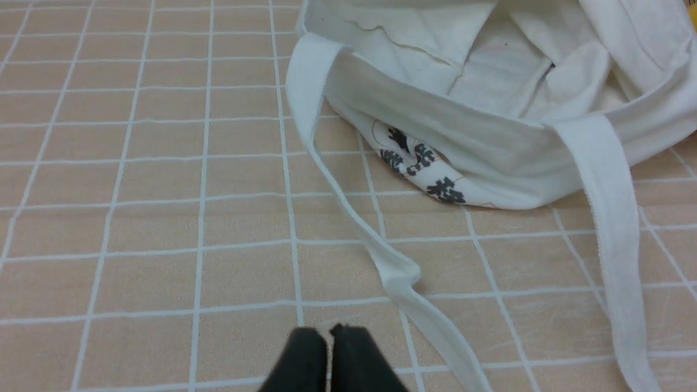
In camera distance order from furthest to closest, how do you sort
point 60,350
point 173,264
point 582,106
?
point 582,106 → point 173,264 → point 60,350

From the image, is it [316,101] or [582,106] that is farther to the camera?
[582,106]

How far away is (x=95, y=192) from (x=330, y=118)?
149 mm

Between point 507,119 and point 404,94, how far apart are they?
5.1 cm

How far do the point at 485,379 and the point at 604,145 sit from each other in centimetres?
11.0

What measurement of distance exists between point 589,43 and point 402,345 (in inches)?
8.96

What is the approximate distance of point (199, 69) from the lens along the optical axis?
446 mm

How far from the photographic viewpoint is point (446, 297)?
0.997 ft

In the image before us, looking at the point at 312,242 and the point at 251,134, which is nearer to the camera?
the point at 312,242

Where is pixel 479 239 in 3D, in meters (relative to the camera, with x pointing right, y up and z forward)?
(0.067, -0.022, 0.335)

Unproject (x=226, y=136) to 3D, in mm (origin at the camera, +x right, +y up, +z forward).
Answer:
(-74, 36, 389)

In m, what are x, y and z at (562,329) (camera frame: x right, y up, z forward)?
(0.096, -0.060, 0.294)

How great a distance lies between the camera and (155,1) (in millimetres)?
523

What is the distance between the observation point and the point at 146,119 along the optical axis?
39.6 cm

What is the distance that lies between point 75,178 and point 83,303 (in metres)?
0.093

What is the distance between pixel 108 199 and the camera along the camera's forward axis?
339mm

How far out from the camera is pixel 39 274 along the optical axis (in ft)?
0.970

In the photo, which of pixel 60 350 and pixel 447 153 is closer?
pixel 60 350

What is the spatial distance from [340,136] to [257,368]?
172 mm

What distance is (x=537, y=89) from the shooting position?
0.434 meters

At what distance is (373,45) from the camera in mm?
426

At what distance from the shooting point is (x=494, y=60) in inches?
18.59

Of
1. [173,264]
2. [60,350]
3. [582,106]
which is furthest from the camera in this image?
[582,106]
